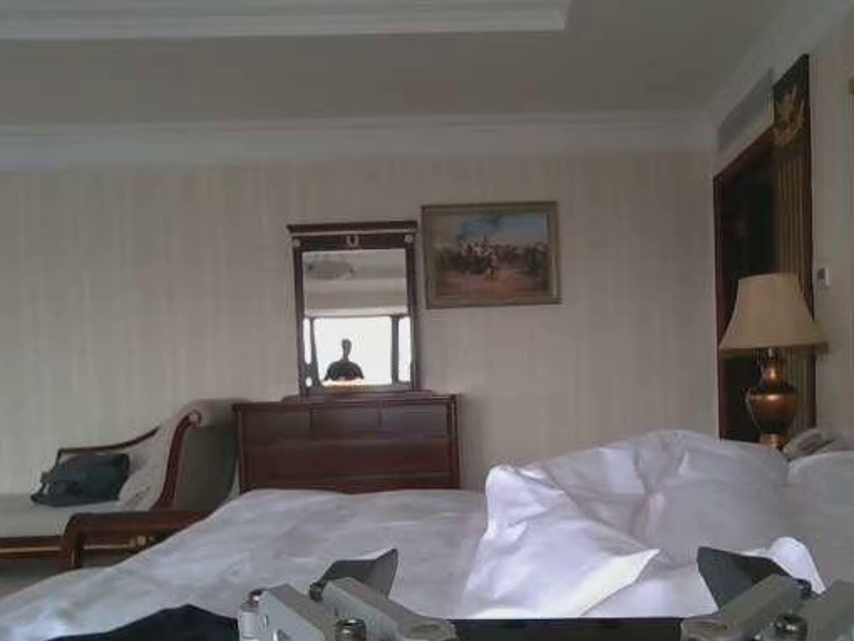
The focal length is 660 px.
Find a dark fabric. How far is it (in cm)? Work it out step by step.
Location: (84, 477)
Edges: (41, 480), (124, 480)
Apparent span = 124 - 41 = 83 px
True span ≈ 40.4 cm
Depth = focal length × true span / apparent span = 660 × 40.4 / 83 = 321.3 cm
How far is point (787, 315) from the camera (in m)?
2.569
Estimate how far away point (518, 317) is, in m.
3.932
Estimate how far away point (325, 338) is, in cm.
384.3
